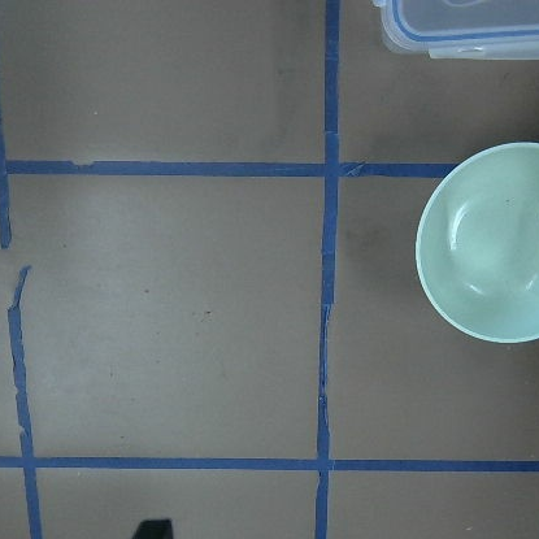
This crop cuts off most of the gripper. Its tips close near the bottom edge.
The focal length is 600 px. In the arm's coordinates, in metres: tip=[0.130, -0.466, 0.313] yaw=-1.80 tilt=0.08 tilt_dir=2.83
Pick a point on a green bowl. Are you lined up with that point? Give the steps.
Green bowl: pixel (516, 237)
Spot straight below the gripper: (328, 314)
Gap right in the picture ≈ 0.143 m
Gap up in the picture ≈ 0.059 m
Picture right, in the arm's axes = (cos(yaw), sin(yaw)) = (cos(-1.80), sin(-1.80)) = (-0.227, -0.974)
Picture up, in the arm's axes = (-sin(yaw), cos(yaw)) = (0.974, -0.227)
Move = gap right * picture right + gap up * picture up = 0.143 * (-0.227, -0.974) + 0.059 * (0.974, -0.227) = (0.025, -0.153) m
New position = tip + move = (0.130, -0.466) + (0.025, -0.153) = (0.155, -0.619) m
Distance to move = sqrt(0.025^2 + (-0.153)^2) = 0.155 m
Lined up (within 0.02 m)? 0.155 >= 0.02, so no
